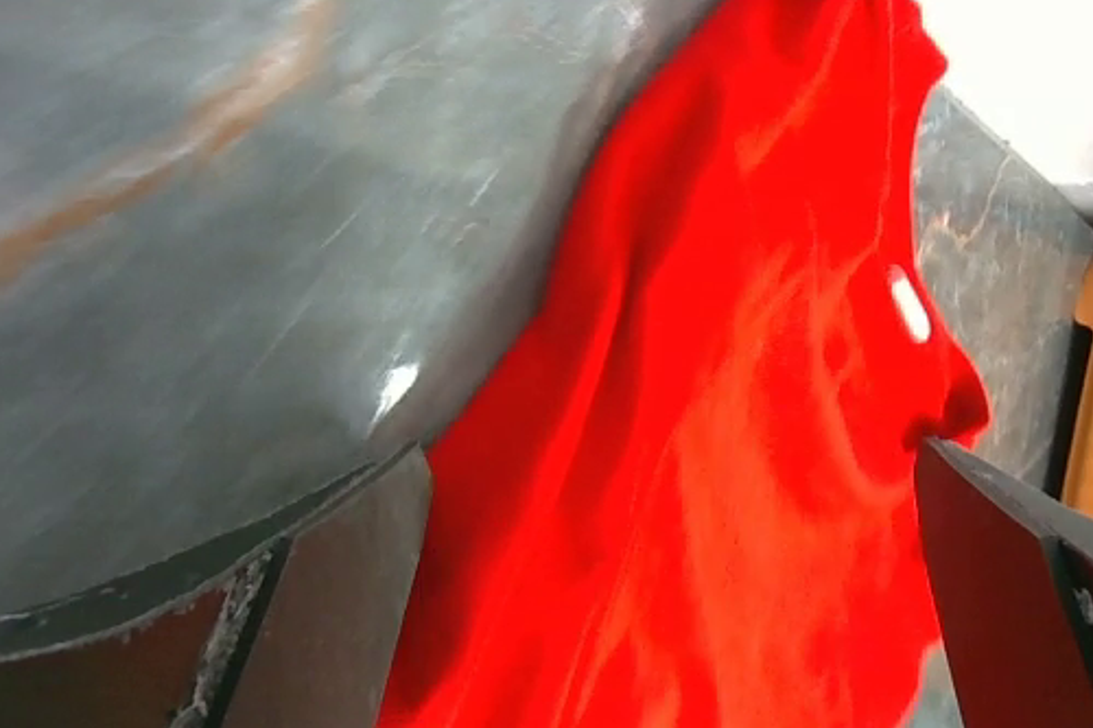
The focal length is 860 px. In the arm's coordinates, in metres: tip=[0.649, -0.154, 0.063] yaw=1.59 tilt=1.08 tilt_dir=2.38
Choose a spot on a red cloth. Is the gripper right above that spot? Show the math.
Red cloth: at (672, 626)
Spot straight below the gripper: (561, 436)
Error right in the image ≈ 0.042 m
Error up in the image ≈ -0.061 m
Image right, in the arm's axes = (cos(yaw), sin(yaw)) = (cos(1.59), sin(1.59)) = (-0.019, 1.000)
Image up, in the arm's axes = (-sin(yaw), cos(yaw)) = (-1.000, -0.019)
Move = error right × image right + error up × image up = 0.042 × (-0.019, 1.000) + (-0.061) × (-1.000, -0.019) = (0.060, 0.043) m
New position = tip + move = (0.649, -0.154) + (0.060, 0.043) = (0.709, -0.111) m
Distance to move = √(0.060² + 0.043²) = 0.074 m
Lined up (within 0.02 m)? 0.074 ≥ 0.02, so no
